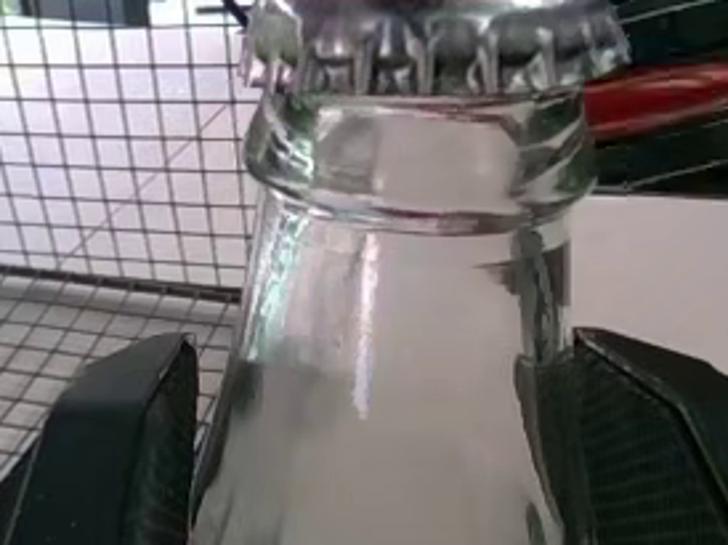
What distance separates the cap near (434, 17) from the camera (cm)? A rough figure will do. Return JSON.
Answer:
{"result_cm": 8}
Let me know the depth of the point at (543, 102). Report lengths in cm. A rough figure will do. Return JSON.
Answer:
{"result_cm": 9}
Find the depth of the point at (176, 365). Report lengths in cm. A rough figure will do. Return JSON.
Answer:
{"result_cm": 10}
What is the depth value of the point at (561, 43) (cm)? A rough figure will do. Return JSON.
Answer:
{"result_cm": 9}
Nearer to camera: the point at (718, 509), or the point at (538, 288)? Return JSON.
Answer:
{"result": "point at (718, 509)"}
